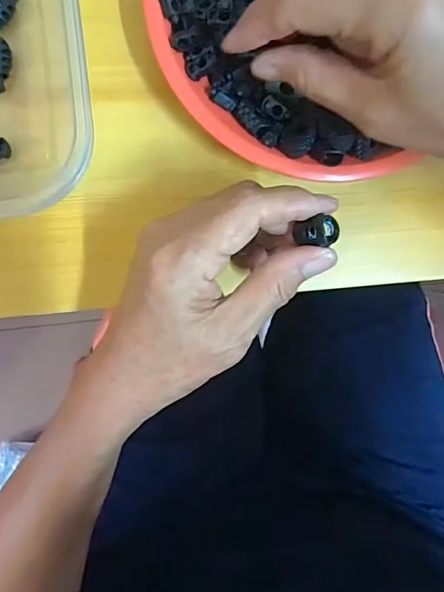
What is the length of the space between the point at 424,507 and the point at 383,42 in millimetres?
391

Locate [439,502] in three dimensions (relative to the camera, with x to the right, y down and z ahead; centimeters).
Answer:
(18.6, 17.3, 42.3)

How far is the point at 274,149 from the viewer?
236mm

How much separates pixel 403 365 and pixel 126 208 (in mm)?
321

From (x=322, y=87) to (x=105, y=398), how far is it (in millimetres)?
174

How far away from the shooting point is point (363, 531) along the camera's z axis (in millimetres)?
384

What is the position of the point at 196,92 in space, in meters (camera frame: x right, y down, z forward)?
(-0.014, -0.108, 0.226)

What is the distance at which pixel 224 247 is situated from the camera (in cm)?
18.9

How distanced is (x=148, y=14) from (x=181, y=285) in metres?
0.143

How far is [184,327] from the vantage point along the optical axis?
7.90 inches

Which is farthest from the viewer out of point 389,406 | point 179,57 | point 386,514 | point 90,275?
point 389,406

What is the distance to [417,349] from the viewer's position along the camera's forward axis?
1.505ft

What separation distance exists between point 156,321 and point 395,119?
0.128 meters

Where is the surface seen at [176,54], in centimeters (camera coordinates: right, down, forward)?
(-2.4, -12.7, 22.1)

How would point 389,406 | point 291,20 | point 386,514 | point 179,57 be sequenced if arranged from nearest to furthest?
point 291,20 < point 179,57 < point 386,514 < point 389,406

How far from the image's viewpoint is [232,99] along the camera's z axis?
0.753ft

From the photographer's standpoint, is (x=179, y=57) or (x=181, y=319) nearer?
(x=181, y=319)

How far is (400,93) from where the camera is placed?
0.161 meters

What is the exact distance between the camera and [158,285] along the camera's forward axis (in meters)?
0.191

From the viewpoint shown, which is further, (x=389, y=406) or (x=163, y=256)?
(x=389, y=406)

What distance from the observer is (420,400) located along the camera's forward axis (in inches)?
17.71

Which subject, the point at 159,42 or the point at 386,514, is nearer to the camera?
the point at 159,42

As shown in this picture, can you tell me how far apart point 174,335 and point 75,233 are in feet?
0.301
